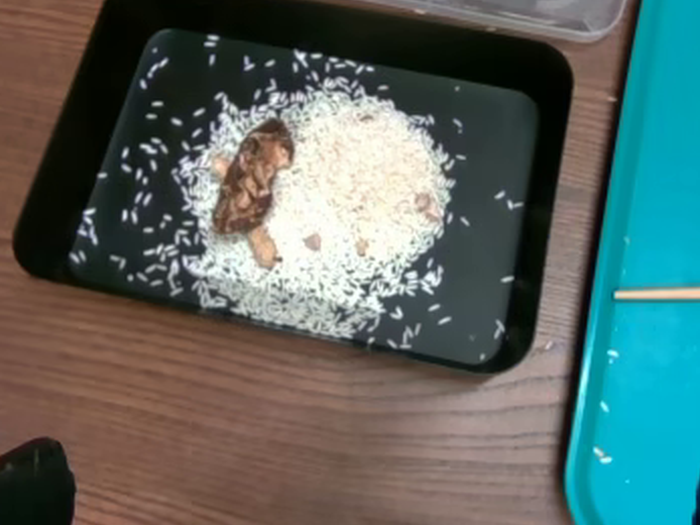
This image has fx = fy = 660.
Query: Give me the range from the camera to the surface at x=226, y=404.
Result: I'd say 13.9 in.
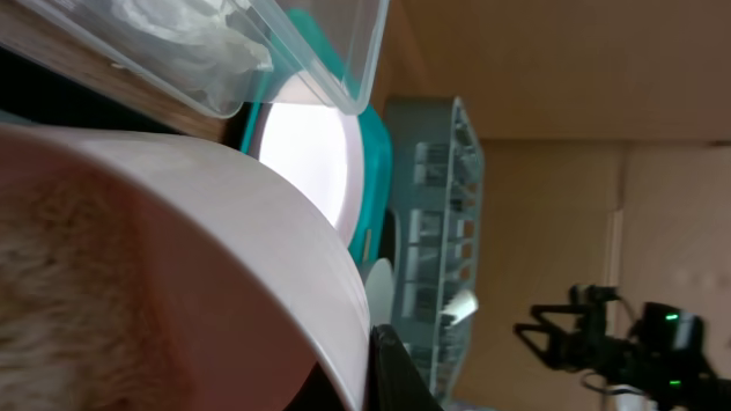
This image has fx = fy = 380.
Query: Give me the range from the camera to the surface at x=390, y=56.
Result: I'd say 22.0 in.
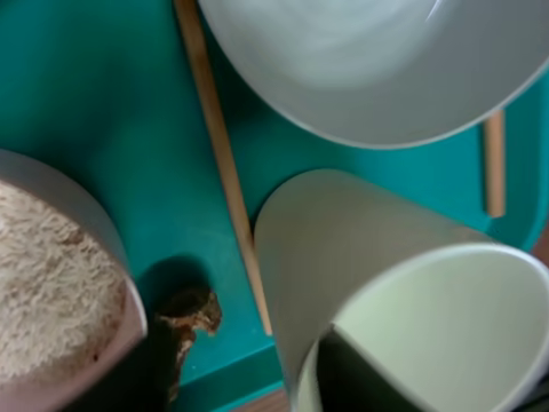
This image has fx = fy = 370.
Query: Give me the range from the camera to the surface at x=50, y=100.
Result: I'd say 4.8 in.
